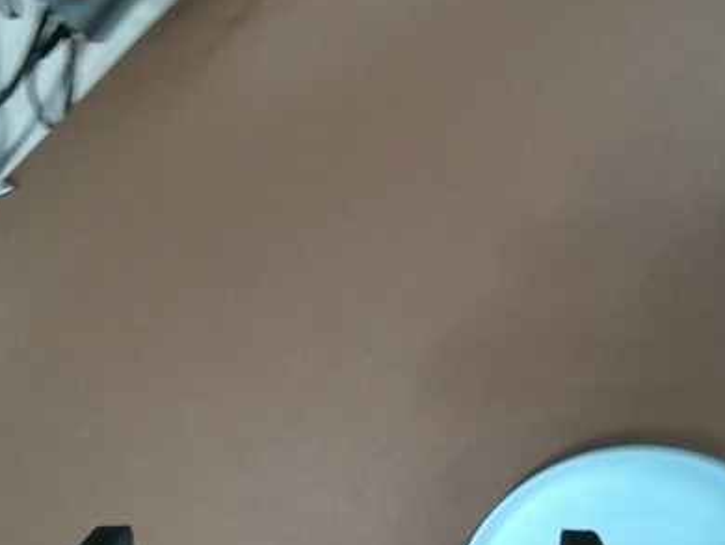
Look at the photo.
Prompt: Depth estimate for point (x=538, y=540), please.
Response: ~34.2 cm

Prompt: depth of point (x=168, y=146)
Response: ~41.5 cm

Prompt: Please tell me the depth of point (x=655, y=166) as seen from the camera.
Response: ~35.8 cm

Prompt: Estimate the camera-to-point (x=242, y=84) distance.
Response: ~40.9 cm

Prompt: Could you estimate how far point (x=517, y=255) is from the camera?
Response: ~36.7 cm

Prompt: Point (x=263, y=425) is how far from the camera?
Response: ~38.5 cm

